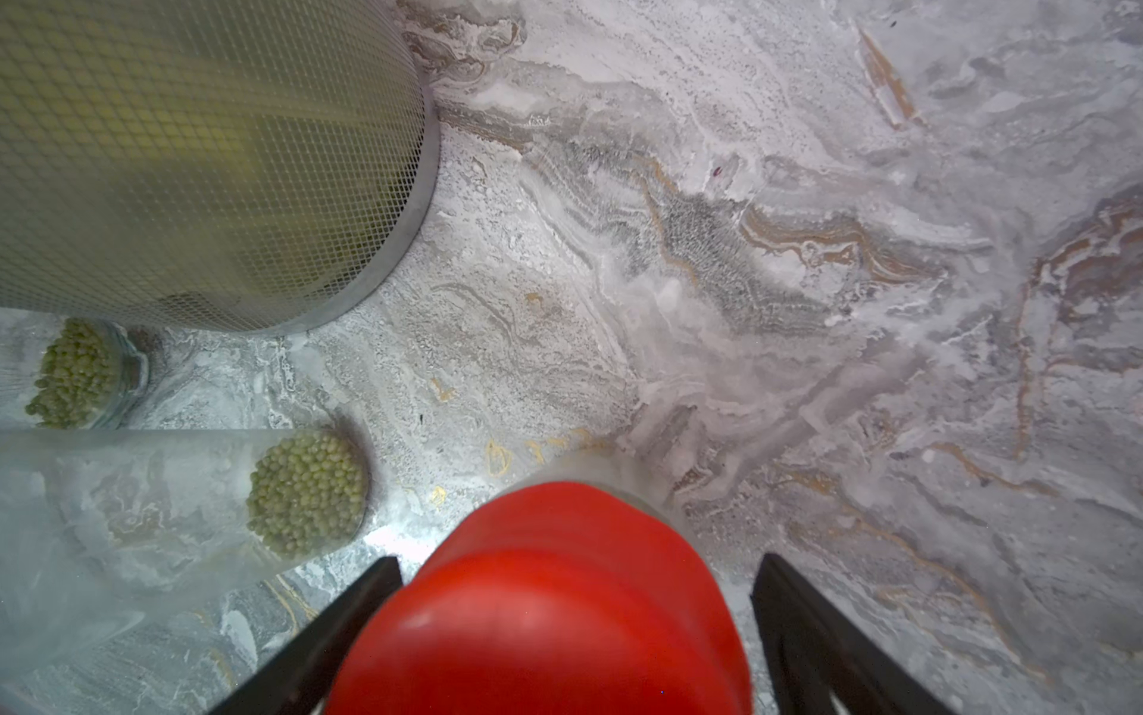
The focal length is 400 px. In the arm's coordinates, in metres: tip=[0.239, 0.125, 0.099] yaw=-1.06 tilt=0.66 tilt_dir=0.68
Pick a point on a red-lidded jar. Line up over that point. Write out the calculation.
Red-lidded jar: pixel (556, 588)
Going straight down, the gripper lands at: (601, 509)
Offset right in the image ~ 0.003 m
Offset up in the image ~ 0.012 m (measured parallel to the ground, though from here the point appears below the landing spot)
Image right, in the arm's axes = (cos(yaw), sin(yaw)) = (cos(-1.06), sin(-1.06)) = (0.489, -0.872)
Image up, in the arm's axes = (-sin(yaw), cos(yaw)) = (0.872, 0.489)
Move = offset right * image right + offset up * image up = 0.003 * (0.489, -0.872) + 0.012 * (0.872, 0.489) = (0.012, 0.003) m
Target = tip + move = (0.239, 0.125) + (0.012, 0.003) = (0.251, 0.128) m
Length of the move = sqrt(0.012**2 + 0.003**2) = 0.012 m
Already lined up (within 0.02 m)? 0.012 < 0.02, so yes
